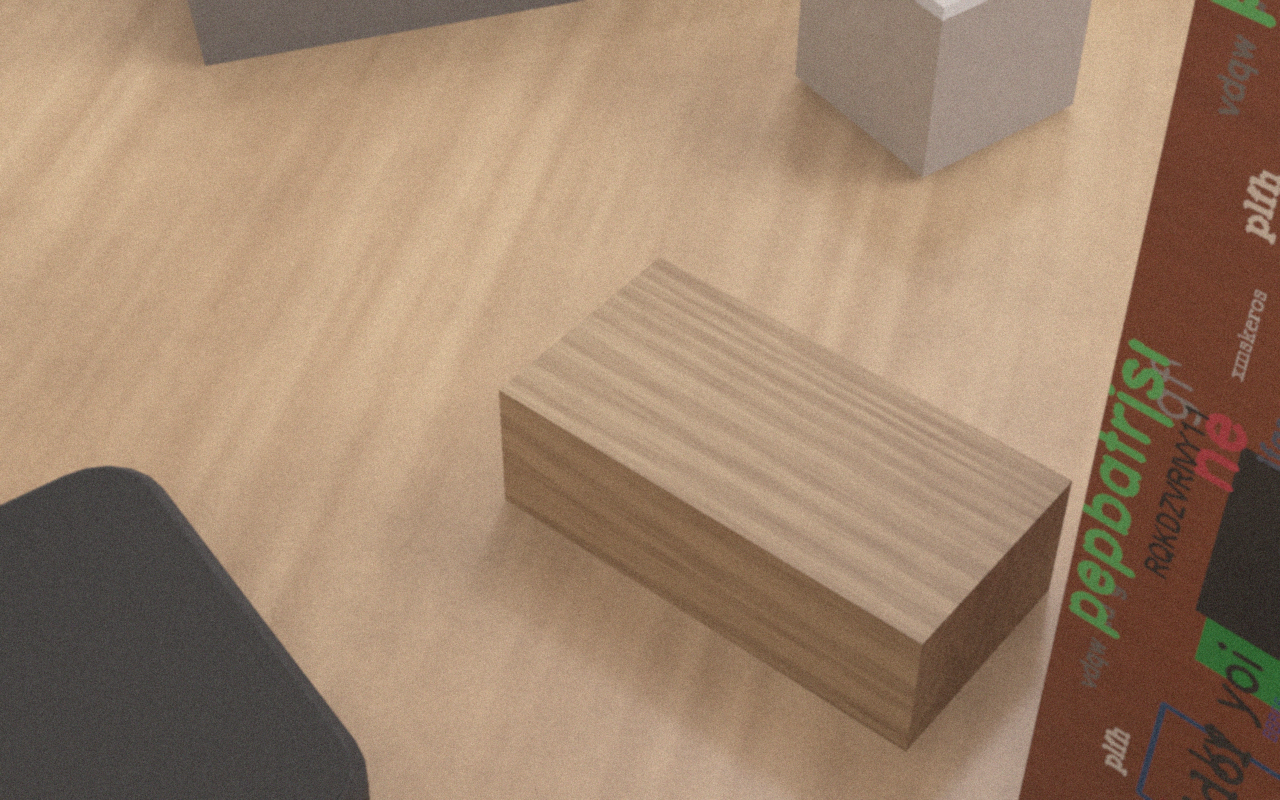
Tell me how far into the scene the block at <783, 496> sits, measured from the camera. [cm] About 27.8 centimeters.
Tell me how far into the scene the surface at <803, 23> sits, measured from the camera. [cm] About 36.4 centimeters.
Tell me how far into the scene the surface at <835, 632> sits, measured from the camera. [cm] About 27.2 centimeters.
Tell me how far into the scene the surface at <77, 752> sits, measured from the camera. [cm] About 26.7 centimeters.
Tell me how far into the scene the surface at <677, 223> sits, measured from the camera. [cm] About 34.8 centimeters.
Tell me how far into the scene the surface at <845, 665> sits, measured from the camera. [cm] About 27.5 centimeters.
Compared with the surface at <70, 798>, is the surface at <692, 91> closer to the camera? No.
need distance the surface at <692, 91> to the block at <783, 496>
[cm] 11.3 centimeters
